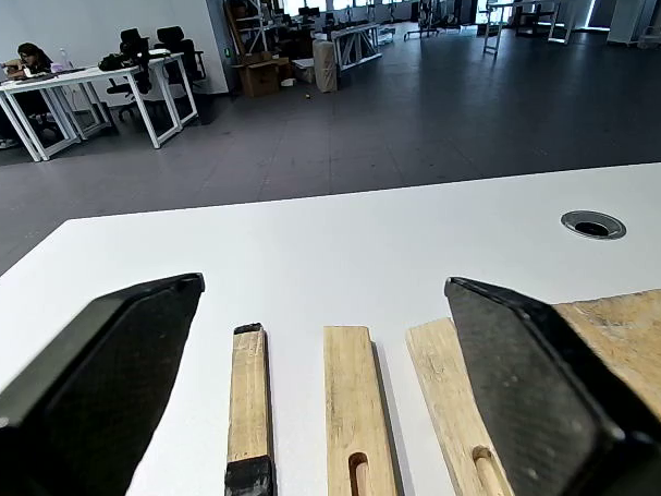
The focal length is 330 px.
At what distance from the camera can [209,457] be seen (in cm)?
20.2

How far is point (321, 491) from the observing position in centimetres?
17.9

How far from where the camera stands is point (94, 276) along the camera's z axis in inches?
14.86

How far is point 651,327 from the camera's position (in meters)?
0.214

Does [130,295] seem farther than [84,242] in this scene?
No

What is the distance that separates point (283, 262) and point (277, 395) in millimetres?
159

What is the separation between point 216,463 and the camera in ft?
0.648

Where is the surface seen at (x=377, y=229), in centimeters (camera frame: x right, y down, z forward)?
(5.6, -2.2, 39.4)

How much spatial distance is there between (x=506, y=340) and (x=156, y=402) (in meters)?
0.076

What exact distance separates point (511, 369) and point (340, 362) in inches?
6.70

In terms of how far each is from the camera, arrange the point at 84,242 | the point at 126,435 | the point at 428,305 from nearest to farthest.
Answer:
the point at 126,435 → the point at 428,305 → the point at 84,242

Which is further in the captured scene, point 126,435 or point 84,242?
point 84,242

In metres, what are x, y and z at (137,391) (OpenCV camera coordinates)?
(-0.039, 0.029, 0.065)

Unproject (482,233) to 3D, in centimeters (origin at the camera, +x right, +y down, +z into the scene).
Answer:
(16.8, -1.5, 36.4)

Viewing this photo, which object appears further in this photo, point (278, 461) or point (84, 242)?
point (84, 242)

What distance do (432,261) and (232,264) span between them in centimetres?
21.7

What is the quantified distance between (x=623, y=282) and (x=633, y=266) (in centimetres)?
3.0

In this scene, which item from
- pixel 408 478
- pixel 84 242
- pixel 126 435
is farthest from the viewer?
pixel 84 242

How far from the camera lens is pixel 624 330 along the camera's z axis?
215 mm

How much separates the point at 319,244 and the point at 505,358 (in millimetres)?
319

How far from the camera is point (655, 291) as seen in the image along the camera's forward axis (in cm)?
23.9

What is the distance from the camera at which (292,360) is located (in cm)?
25.4

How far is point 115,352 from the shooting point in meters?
0.060
